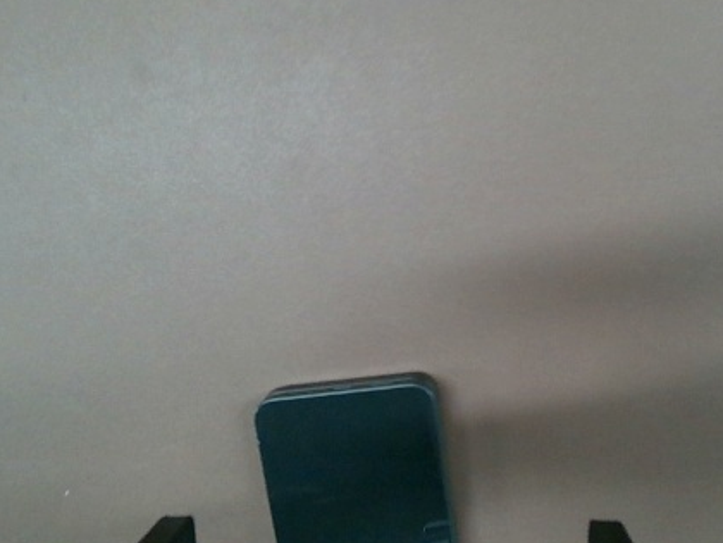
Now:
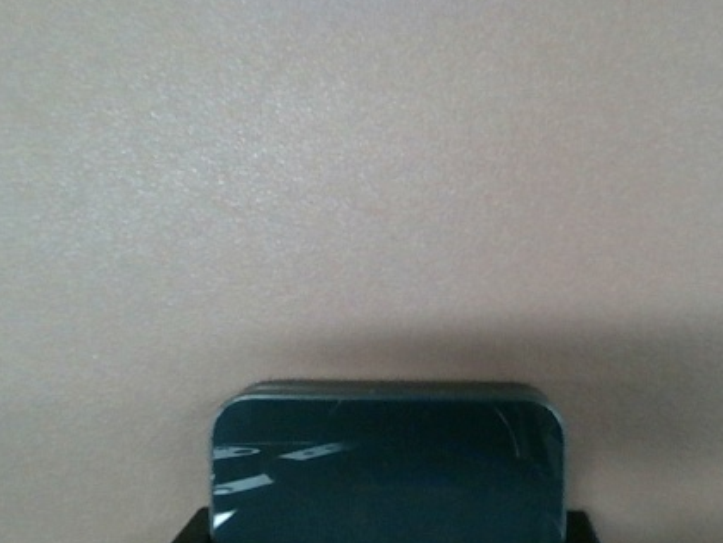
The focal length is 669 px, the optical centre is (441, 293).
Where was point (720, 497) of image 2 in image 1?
[549, 424]
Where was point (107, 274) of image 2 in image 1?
[198, 336]
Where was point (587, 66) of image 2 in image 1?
[447, 192]
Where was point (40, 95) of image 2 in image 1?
[148, 243]
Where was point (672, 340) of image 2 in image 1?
[512, 340]
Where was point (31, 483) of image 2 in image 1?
[176, 449]
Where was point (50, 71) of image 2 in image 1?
[151, 229]
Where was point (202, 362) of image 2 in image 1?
[256, 378]
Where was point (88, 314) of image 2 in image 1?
[192, 358]
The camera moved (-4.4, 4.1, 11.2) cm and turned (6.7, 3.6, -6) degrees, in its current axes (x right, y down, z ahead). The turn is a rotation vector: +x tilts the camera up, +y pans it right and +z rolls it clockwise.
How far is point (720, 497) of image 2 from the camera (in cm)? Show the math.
In image 1: (549, 424)
Lens distortion: small
Corrected for the turn = (549, 424) rotated by (-6.7, -3.6, 6) degrees = (490, 515)
Disparity in x = 490 - 720 = -230 px
Pixels from centre = 490 - 441 = 49 px
Depth = (focal length · move right - pixels from centre · move ahead) / disparity = (669 · (-4.4) - 49 · 11.2) / (-230) = (-2943.6 - 548.8) / (-230) = -3492.4 / (-230) = 15.2 cm
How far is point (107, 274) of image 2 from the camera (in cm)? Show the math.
In image 1: (198, 336)
Lens distortion: small
Corrected for the turn = (198, 336) rotated by (-6.7, -3.6, 6) degrees = (138, 388)
Disparity in y = 388 - 274 = 114 px
Pixels from centre = 388 - 293 = 95 px
Depth = (focal length · move down - pixels from centre · move ahead) / disparity = (669 · 4.1 - 95 · 11.2) / 114 = (2742.9 - 1064) / 114 = 1678.9 / 114 = 14.7 cm
